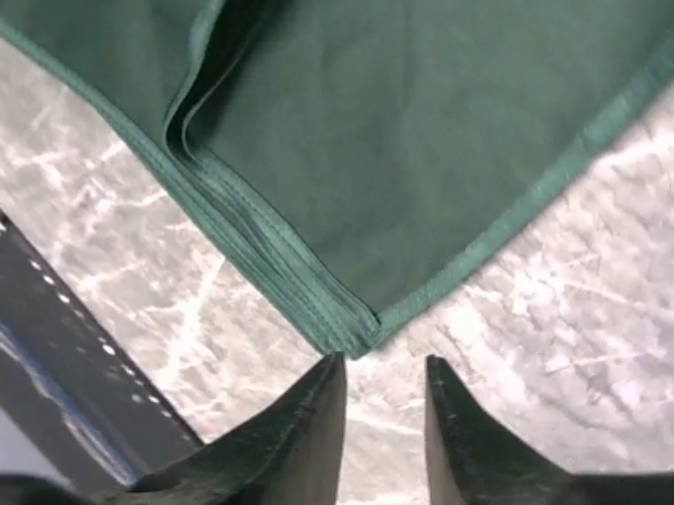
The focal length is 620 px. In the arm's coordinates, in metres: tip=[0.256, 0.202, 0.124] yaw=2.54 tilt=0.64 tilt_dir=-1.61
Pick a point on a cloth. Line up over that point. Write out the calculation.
Cloth: pixel (363, 98)
Spot straight below the gripper: (498, 253)
Gap right in the image ≈ -0.055 m
Gap up in the image ≈ 0.058 m
Image right, in the arm's axes = (cos(yaw), sin(yaw)) = (cos(2.54), sin(2.54)) = (-0.824, 0.566)
Image up, in the arm's axes = (-sin(yaw), cos(yaw)) = (-0.566, -0.824)
Move = gap right × image right + gap up × image up = -0.055 × (-0.824, 0.566) + 0.058 × (-0.566, -0.824) = (0.012, -0.079) m
Goal = tip + move = (0.256, 0.202) + (0.012, -0.079) = (0.268, 0.123) m
Length of the move = √(0.012² + (-0.079)²) = 0.080 m
Lined up before the move (within 0.02 m)? 0.080 ≥ 0.02, so no
